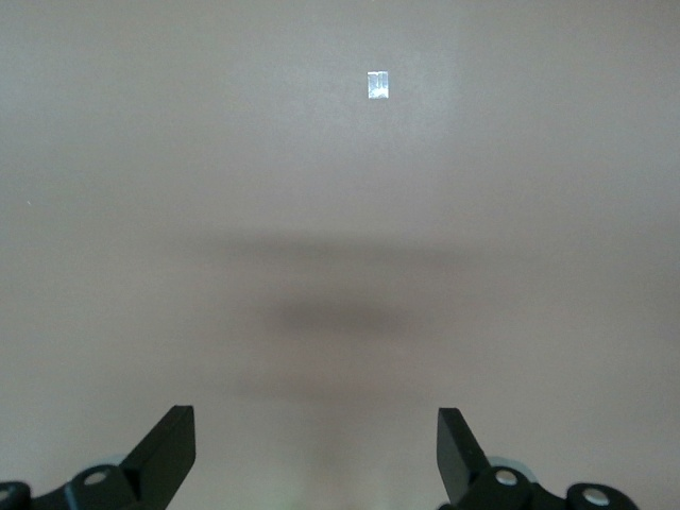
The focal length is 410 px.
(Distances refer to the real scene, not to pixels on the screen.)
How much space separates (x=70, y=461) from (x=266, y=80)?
646 mm

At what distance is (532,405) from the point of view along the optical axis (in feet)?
1.937

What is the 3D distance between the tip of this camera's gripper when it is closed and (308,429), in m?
0.489

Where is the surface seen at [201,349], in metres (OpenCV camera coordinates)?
(-0.202, 0.127, 0.585)

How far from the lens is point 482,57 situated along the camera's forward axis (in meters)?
0.483

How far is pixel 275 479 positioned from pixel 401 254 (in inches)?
15.93

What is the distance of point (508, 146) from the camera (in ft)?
1.660

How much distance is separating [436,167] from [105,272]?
1.524 ft

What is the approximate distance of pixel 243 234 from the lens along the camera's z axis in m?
0.543

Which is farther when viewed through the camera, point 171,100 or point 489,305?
point 489,305

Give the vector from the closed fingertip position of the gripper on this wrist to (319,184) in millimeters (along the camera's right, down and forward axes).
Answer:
(-20, -158, 360)

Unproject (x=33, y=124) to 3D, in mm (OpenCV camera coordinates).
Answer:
(-393, -171, 517)

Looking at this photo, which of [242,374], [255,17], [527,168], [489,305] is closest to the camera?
[255,17]

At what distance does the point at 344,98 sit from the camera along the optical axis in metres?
0.499

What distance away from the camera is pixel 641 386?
1.897ft

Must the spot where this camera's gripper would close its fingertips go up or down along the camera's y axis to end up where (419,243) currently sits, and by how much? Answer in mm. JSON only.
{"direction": "up", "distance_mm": 83}

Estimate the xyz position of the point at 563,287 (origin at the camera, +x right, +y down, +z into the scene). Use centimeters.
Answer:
(29.4, 3.7, 54.7)

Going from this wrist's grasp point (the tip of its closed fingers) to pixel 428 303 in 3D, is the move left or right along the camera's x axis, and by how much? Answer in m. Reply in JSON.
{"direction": "right", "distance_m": 0.126}

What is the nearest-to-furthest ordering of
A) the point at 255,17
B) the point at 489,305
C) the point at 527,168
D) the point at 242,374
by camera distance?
the point at 255,17, the point at 527,168, the point at 489,305, the point at 242,374

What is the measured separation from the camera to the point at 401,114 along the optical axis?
50.1 centimetres

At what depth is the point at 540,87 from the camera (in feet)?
1.603

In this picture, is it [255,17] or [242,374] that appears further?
[242,374]

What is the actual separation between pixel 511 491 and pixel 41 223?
0.641 metres

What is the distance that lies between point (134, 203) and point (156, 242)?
0.190 feet

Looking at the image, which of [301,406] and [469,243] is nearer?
[469,243]

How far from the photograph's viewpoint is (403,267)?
54.7 centimetres

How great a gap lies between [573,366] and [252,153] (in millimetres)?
524
